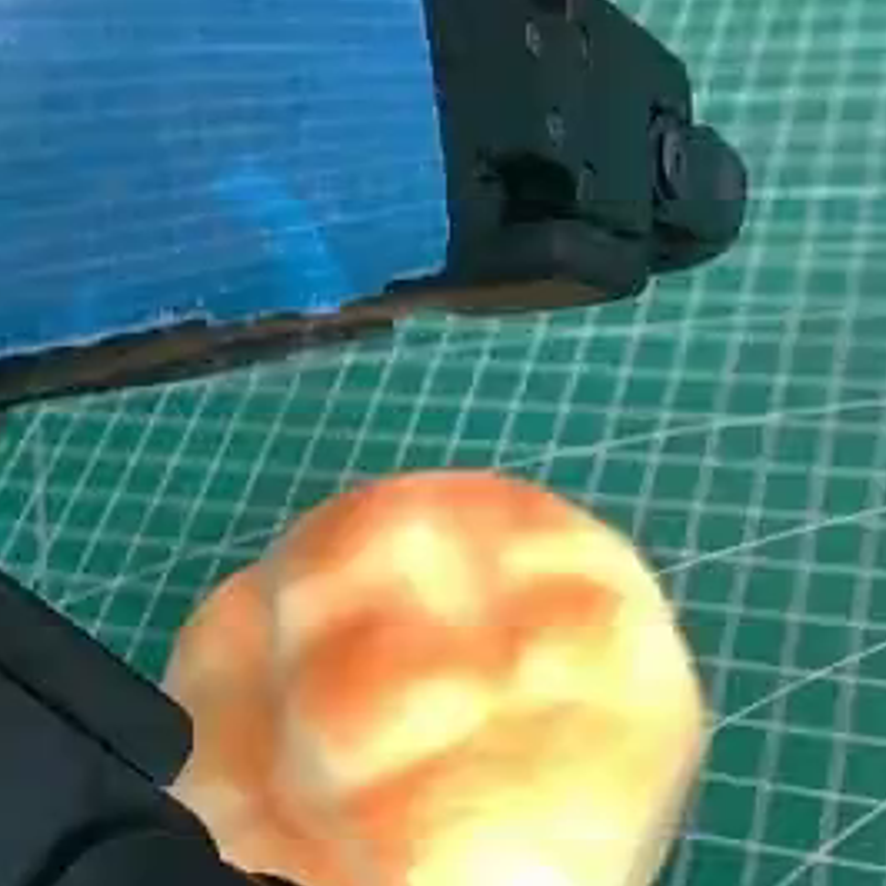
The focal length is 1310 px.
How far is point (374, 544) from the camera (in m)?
0.176
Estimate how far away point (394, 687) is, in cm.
16.4
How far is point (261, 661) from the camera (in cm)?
17.9
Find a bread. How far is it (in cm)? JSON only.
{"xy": [441, 701], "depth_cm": 16.3}
